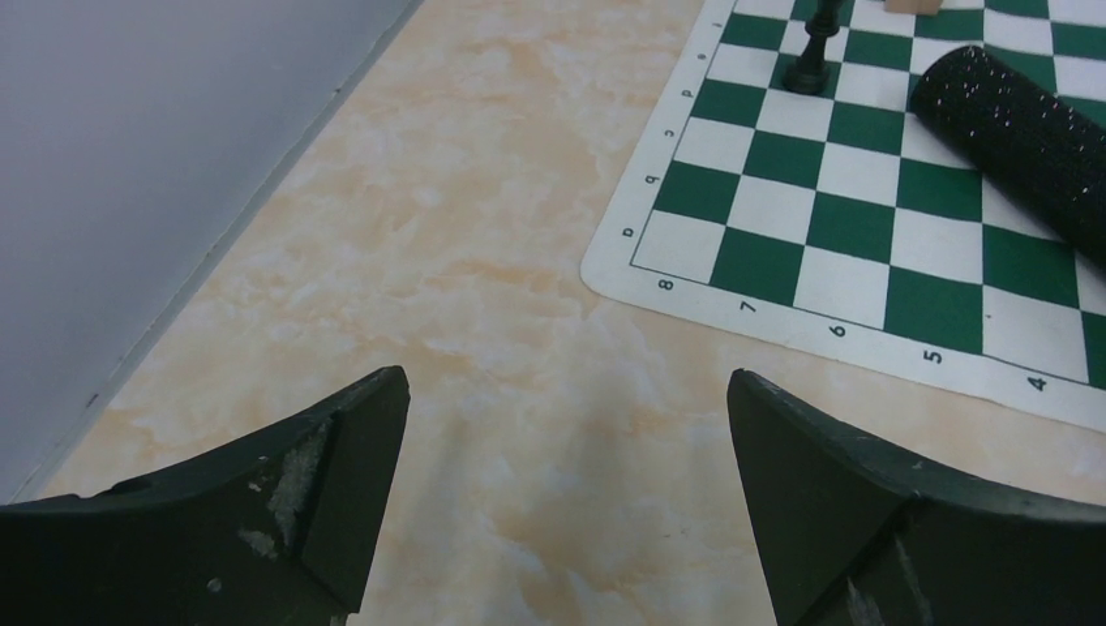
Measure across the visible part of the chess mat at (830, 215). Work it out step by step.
True size ≈ 19.9 cm
Endpoints: (604, 215), (1029, 215)
Size in pixels = 1029 − 604 = 425 px
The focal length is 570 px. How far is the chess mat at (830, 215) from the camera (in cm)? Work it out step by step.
Distance = focal length × true size ÷ size in pixels = 570 × 19.9 ÷ 425 = 26.7 cm
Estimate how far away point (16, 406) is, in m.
0.249
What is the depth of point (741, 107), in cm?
31.7
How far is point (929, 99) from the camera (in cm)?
28.0
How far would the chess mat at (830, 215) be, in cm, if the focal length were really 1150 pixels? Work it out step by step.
Distance = focal length × true size ÷ size in pixels = 1150 × 19.9 ÷ 425 = 53.8 cm
